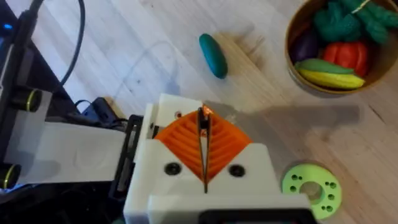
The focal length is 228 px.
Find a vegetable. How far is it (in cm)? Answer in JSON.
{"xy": [213, 55], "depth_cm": 40.2}
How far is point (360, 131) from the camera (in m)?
0.367
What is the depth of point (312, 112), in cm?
38.7
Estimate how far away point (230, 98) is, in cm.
42.5
